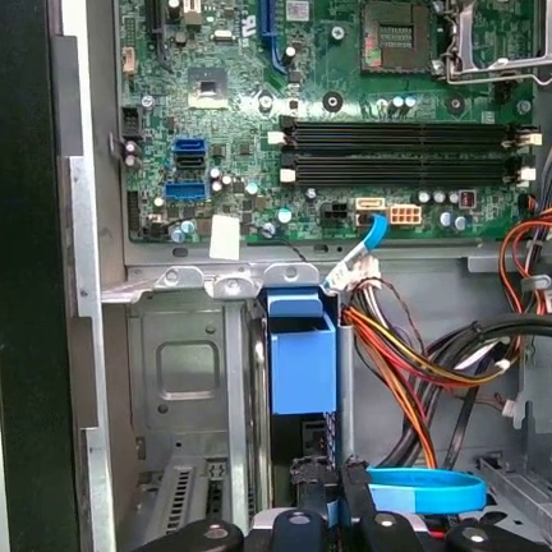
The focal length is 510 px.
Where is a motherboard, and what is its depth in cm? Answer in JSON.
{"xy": [291, 109], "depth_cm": 29.7}
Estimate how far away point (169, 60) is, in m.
0.287
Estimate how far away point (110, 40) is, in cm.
27.8
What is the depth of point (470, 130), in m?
0.305
